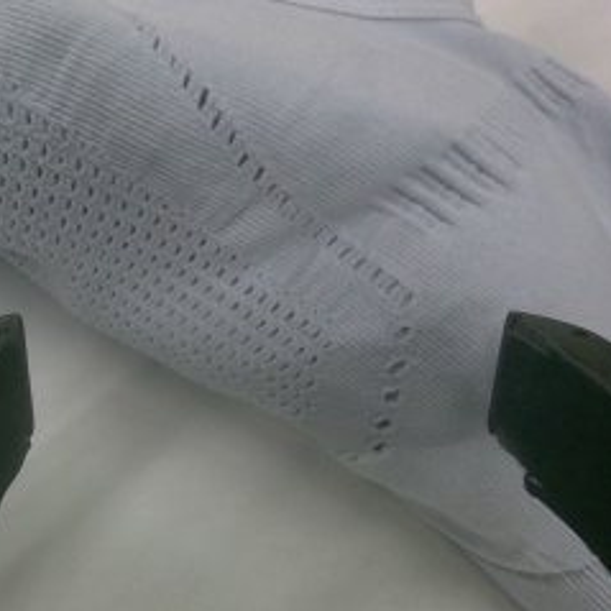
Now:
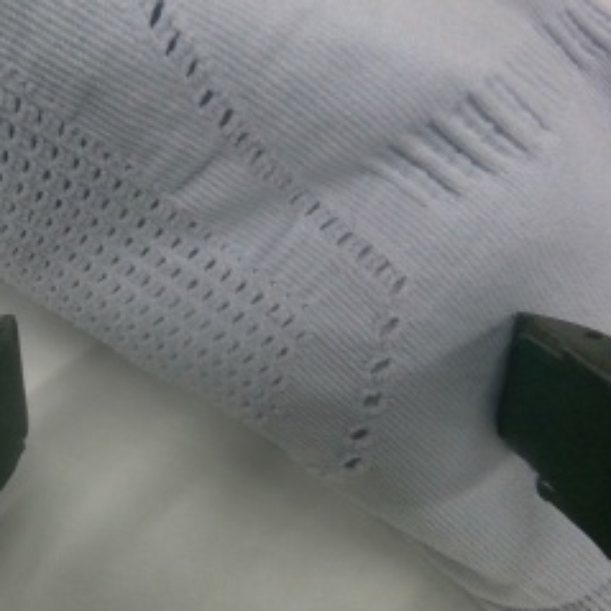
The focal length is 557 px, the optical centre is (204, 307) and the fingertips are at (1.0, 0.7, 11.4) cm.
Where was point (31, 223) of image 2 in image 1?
[103, 261]
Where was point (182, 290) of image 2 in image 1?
[226, 311]
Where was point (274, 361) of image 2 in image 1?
[306, 367]
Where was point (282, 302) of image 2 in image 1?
[311, 318]
